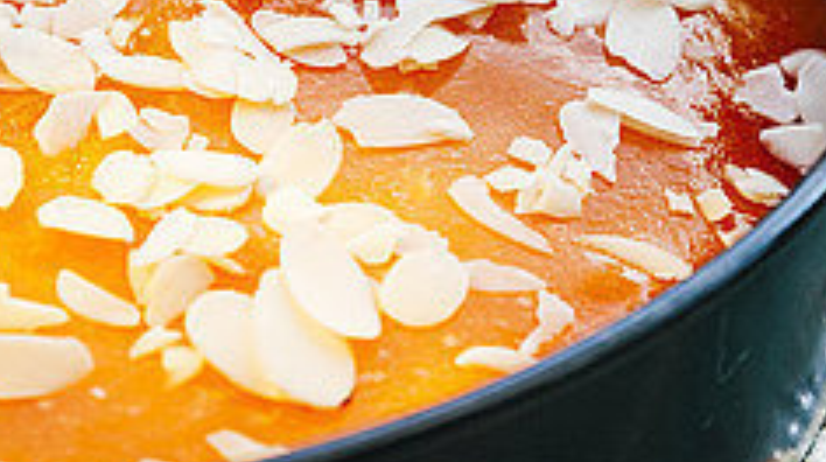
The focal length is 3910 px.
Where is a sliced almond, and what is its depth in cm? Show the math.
Pixel: (299, 348)
Opposite edges: (260, 278), (341, 404)
Apparent size = √((341 − 260)² + (404 − 278)²) = 150 px
Actual size ≈ 1.5 cm
Distance = focal length × actual size ÷ apparent size = 3910 × 1.5 ÷ 150 = 39.1 cm
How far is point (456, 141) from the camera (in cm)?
42.3
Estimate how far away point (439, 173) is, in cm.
41.9
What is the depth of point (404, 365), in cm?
39.4
